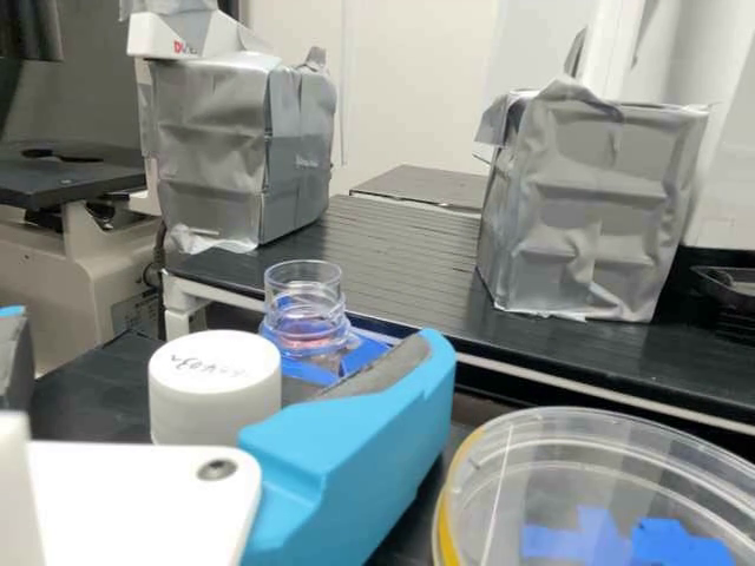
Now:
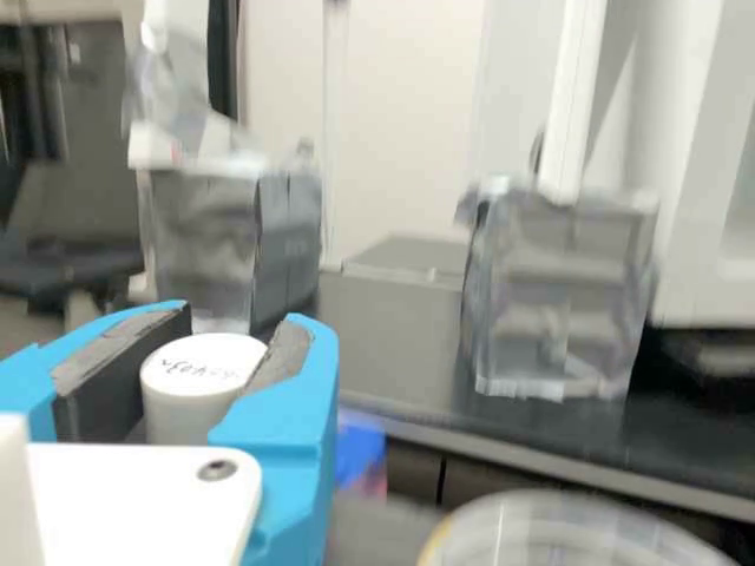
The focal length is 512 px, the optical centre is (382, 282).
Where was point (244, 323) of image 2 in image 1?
[252, 244]
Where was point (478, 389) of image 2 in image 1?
[496, 311]
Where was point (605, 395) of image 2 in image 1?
[629, 324]
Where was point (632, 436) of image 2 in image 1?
[657, 367]
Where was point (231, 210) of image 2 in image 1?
[239, 113]
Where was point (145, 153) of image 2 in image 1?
[145, 46]
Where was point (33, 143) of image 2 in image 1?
[27, 39]
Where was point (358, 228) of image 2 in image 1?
[367, 161]
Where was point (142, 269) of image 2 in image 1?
[143, 181]
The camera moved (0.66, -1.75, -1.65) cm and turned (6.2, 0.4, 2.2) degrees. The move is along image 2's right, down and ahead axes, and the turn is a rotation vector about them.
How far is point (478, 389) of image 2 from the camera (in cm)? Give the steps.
Match in image 1: (496, 311)
Lens distortion: small
Without the rotation = (496, 311) rotated by (-6.2, -0.4, -2.2) degrees = (496, 363)
Shift in y = 363 − 389 = -26 px
Pixels from centre = 363 − 282 = 81 px
Depth = (focal length × move down − pixels from centre × move ahead) ÷ shift = (512 × (-1.75) − 81 × (-1.65)) ÷ (-26) = (-896 − (-133.65)) ÷ (-26) = -762.35 ÷ (-26) = 29.3 cm
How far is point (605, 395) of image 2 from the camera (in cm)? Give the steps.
Match in image 1: (629, 324)
Lens distortion: small
Without the rotation = (629, 324) rotated by (-6.2, -0.4, -2.2) degrees = (631, 371)
Shift in x = 631 − 605 = 26 px
Pixels from centre = 631 − 382 = 249 px
Depth = (focal length × move right − pixels from centre × move ahead) ÷ shift = (512 × 0.66 − 249 × (-1.65)) ÷ 26 = (337.92 − (-410.85)) ÷ 26 = 748.77 ÷ 26 = 28.8 cm
